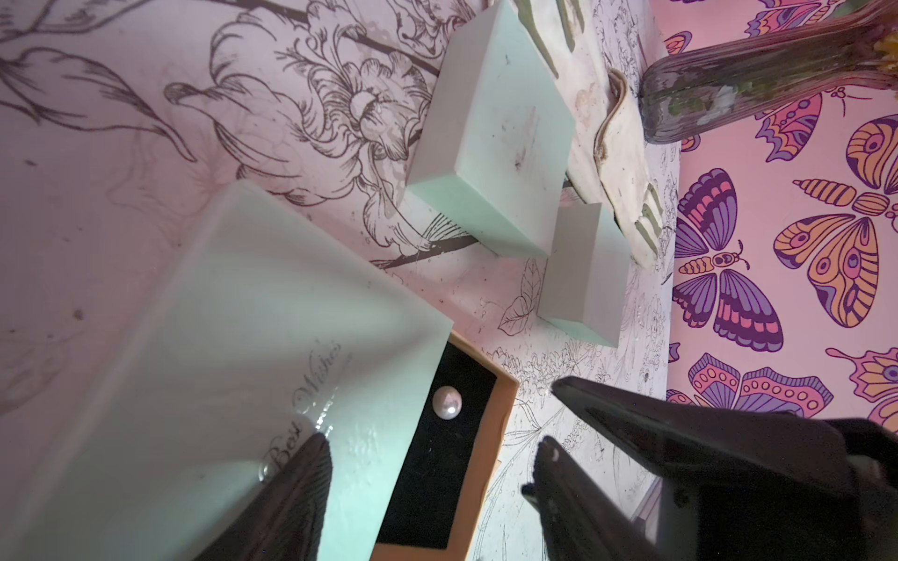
With respect to the fingers, the mint sleeve @ 219,363 is located on the left.
Judging by eye, the mint sleeve @ 219,363 is 3 inches from the camera.
